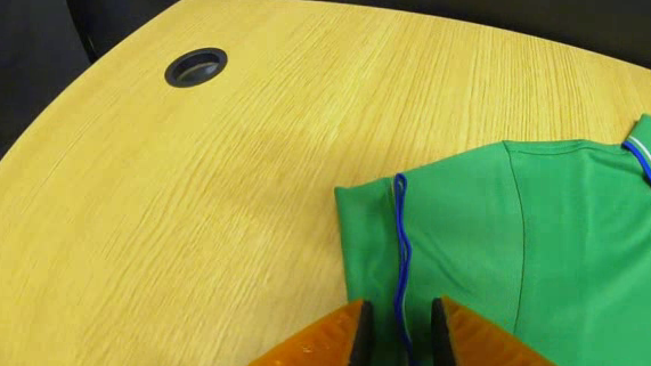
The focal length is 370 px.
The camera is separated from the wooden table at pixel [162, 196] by 19.9 cm.
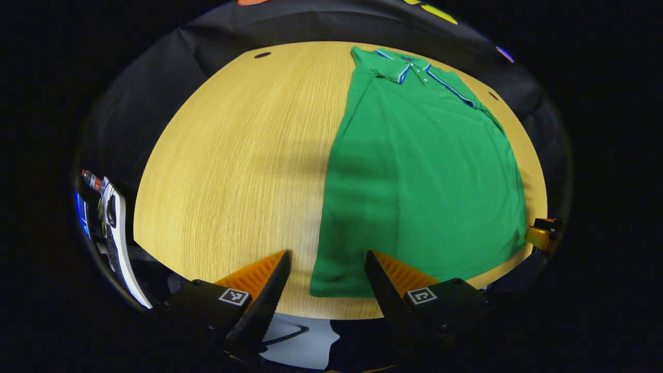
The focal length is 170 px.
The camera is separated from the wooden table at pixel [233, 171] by 17.7 cm.
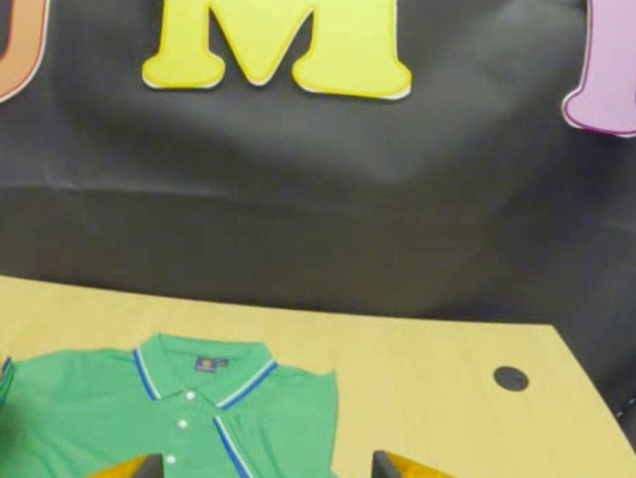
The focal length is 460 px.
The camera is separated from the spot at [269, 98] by 55.9 cm.
